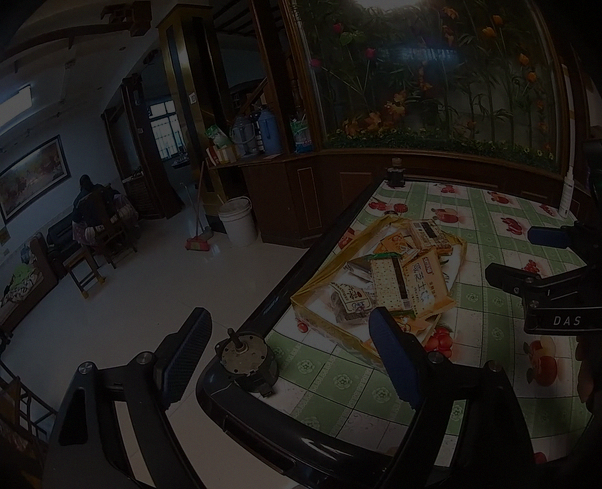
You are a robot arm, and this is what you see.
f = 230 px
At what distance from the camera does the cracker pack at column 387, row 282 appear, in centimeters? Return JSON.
{"value_cm": 29.0}
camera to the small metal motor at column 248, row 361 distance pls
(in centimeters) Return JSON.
{"value_cm": 23.1}
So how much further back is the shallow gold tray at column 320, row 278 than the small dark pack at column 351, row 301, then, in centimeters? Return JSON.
{"value_cm": 5.9}
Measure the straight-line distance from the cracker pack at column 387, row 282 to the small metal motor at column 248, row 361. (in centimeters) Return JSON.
{"value_cm": 20.2}
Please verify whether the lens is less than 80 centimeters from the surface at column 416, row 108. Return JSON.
{"value": false}
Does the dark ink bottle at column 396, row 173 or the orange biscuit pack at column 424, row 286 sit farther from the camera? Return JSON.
{"value": "dark ink bottle"}
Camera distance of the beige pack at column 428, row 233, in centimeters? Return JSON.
{"value_cm": 34.4}
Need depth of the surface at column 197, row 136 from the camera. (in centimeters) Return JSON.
{"value_cm": 190.6}
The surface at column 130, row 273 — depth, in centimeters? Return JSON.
{"value_cm": 215.4}
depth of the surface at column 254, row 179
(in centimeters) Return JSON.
{"value_cm": 172.8}
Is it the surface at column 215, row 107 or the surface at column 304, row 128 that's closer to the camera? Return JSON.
{"value": "surface at column 304, row 128"}
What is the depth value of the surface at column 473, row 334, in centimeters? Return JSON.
{"value_cm": 22.7}
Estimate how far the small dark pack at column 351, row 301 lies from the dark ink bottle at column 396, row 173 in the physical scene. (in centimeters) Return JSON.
{"value_cm": 55.7}
